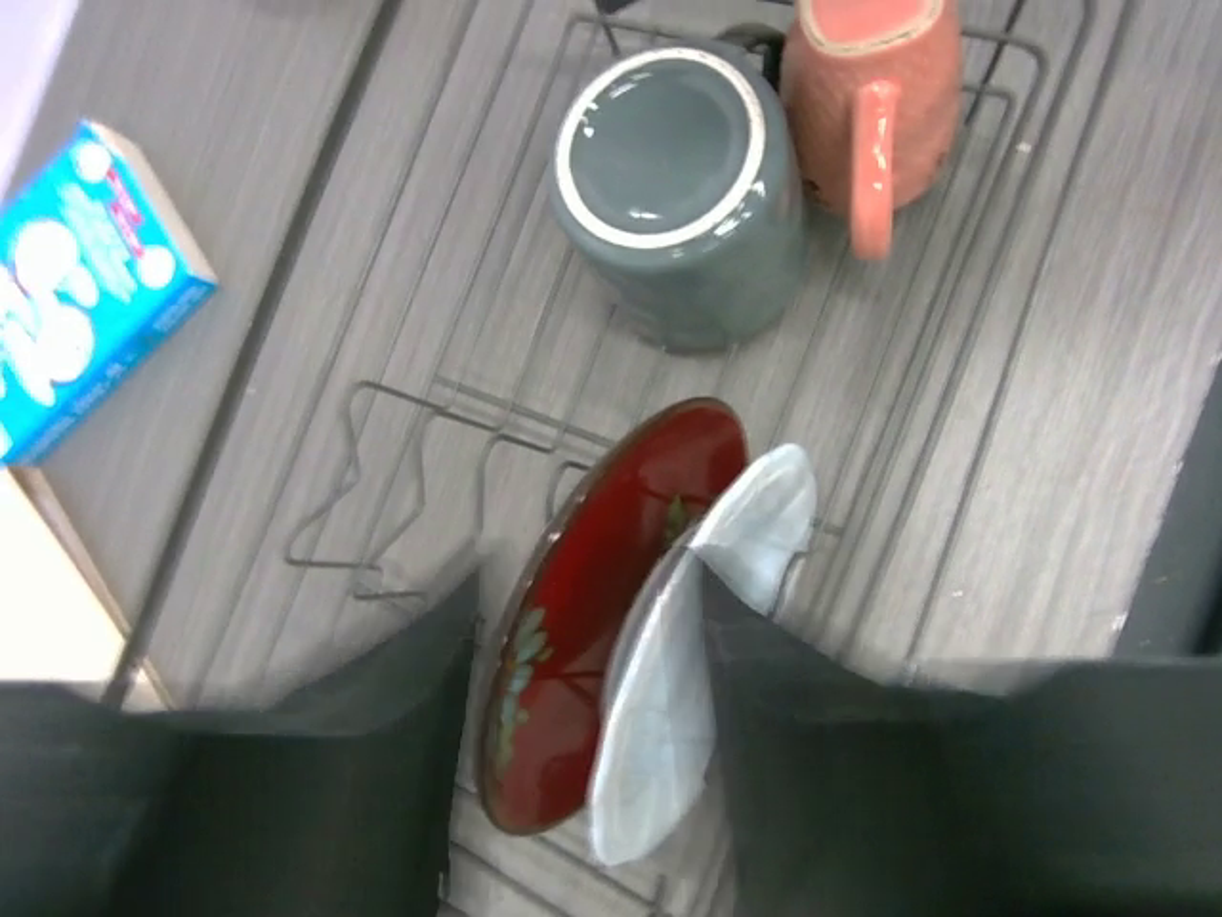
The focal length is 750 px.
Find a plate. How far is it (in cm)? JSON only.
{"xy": [673, 467], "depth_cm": 24.0}
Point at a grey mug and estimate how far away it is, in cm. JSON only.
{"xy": [676, 186], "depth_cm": 24.4}
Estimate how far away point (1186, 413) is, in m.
0.287
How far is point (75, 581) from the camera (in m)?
0.430
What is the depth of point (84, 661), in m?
0.424
